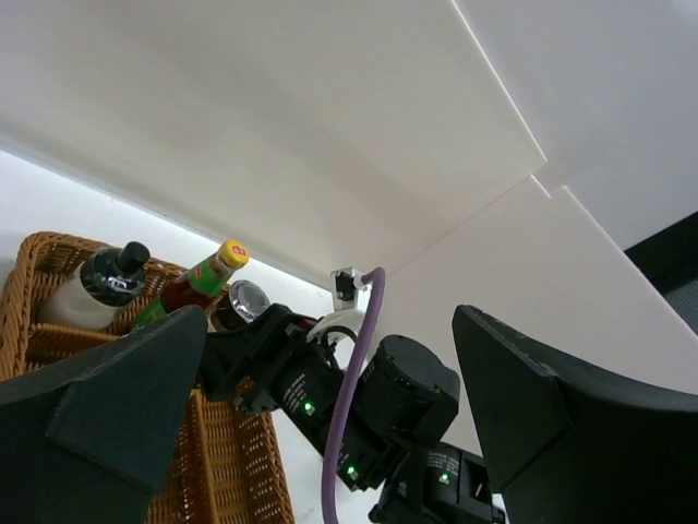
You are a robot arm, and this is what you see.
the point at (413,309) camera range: 1.004 meters
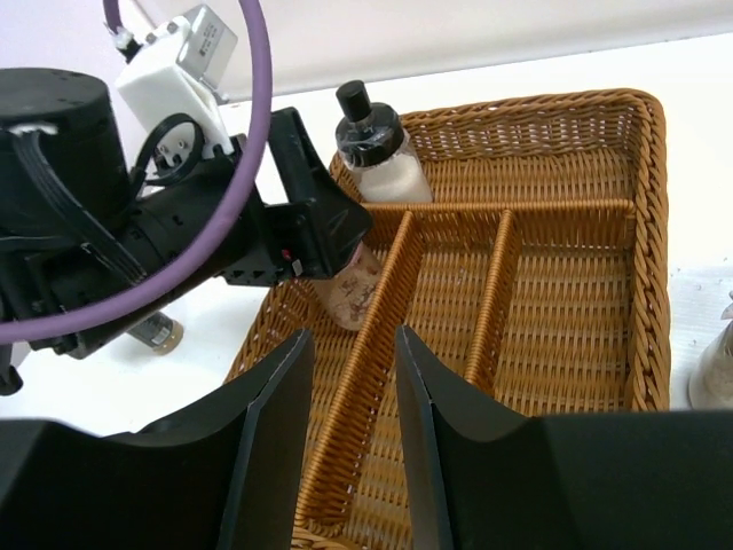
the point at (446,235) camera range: 0.399 meters
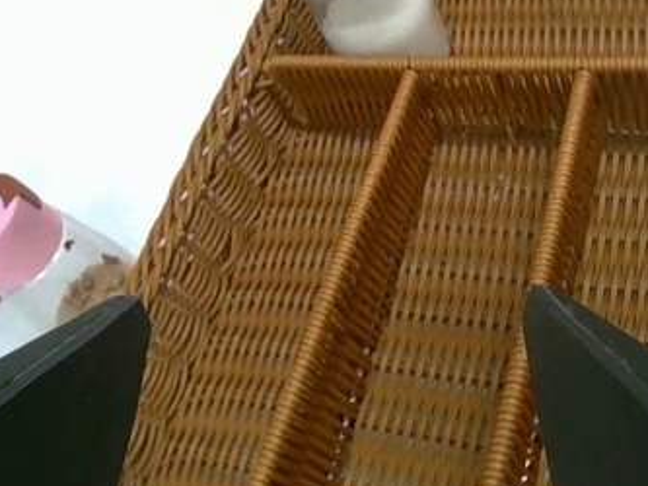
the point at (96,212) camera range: 0.494 meters
